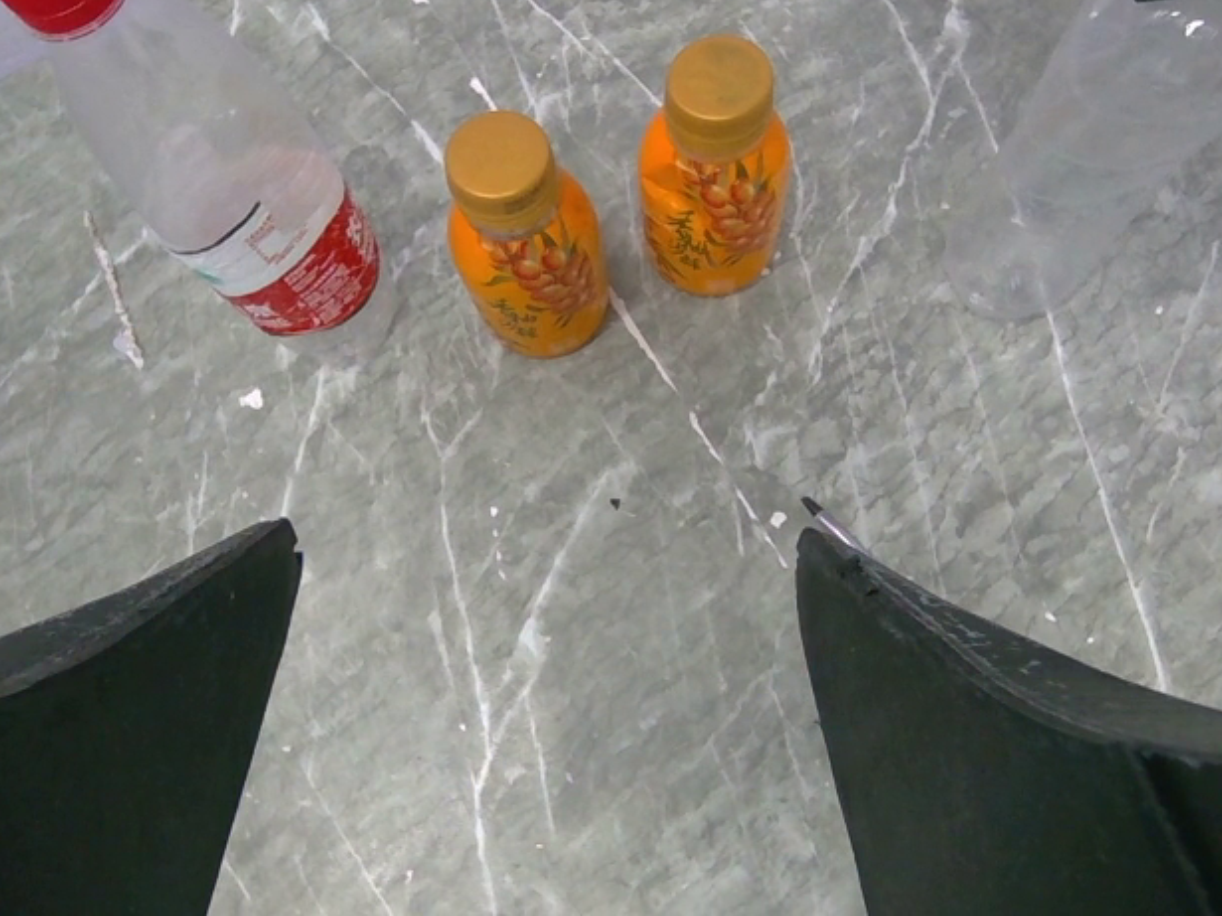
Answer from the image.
- Would a ruler show the bottle near column 714, row 146 as wider than 8 cm?
[A] No [B] Yes
- A
- What's the range from the camera to the red cap?
[A] 14.0 cm [B] 22.0 cm
- B
